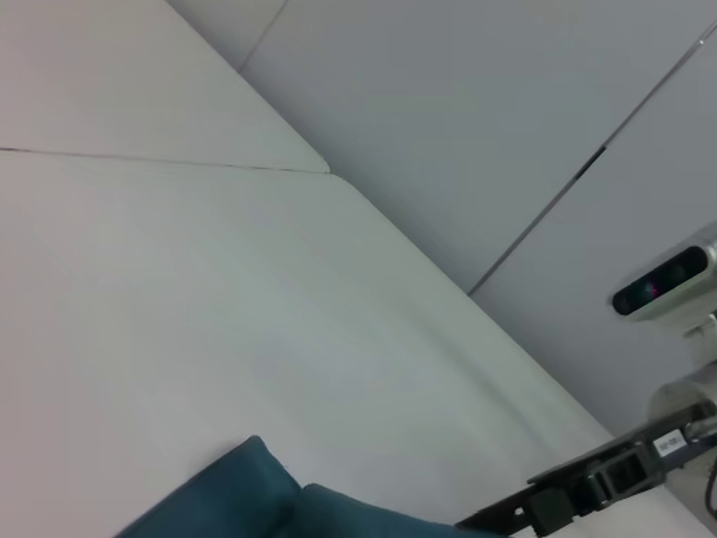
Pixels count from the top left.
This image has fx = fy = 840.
(1) What's the depth to the white bench near <131, 312>? Give it in cm. Roughly is fine.
Solution: Roughly 46 cm.
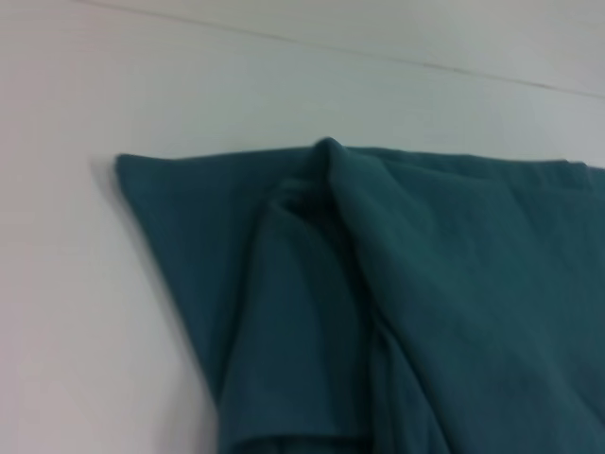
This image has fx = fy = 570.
(2) What's the depth to the shirt near <397, 303>? Give it in cm. Roughly is fine.
Solution: Roughly 27 cm.
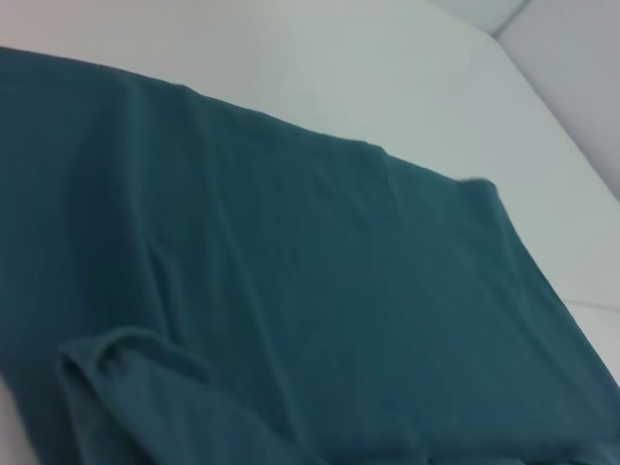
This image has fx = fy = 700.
(3) What's the depth to the blue shirt near <299, 292>? Give it in cm. Roughly is fine.
Solution: Roughly 41 cm.
